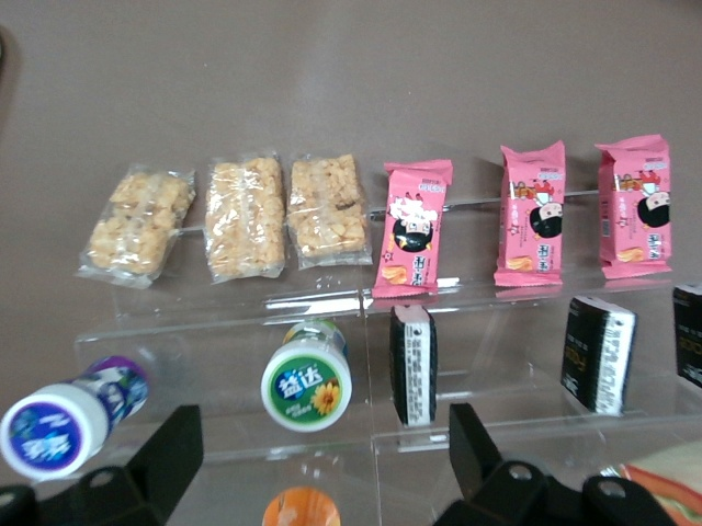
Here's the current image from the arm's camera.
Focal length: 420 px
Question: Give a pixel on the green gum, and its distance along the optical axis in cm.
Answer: column 306, row 384, 25.6 cm

